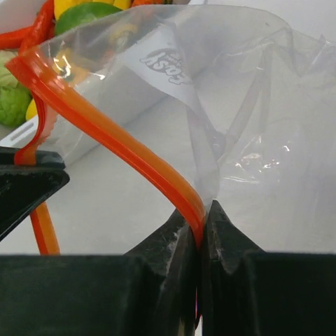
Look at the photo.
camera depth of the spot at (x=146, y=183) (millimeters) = 504
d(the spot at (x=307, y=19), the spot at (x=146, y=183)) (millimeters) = 395
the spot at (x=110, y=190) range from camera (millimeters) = 522
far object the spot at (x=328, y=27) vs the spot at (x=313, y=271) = spot at (x=328, y=27)
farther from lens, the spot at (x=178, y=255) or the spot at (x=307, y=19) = spot at (x=307, y=19)
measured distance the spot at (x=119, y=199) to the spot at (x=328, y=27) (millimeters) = 452
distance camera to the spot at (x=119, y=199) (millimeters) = 511
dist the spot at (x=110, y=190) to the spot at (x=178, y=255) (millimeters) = 451
